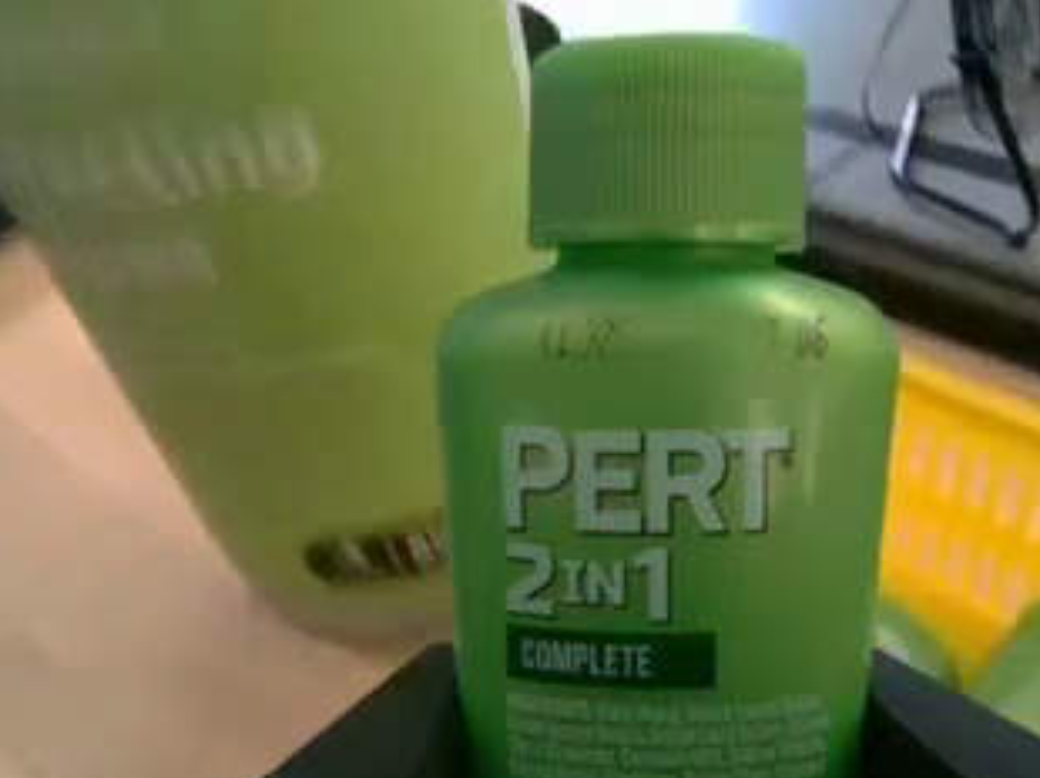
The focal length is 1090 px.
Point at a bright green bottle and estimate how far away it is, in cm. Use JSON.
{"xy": [672, 377], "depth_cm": 7.6}
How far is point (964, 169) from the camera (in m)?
1.842
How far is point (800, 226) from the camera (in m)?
0.084
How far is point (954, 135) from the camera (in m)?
1.912
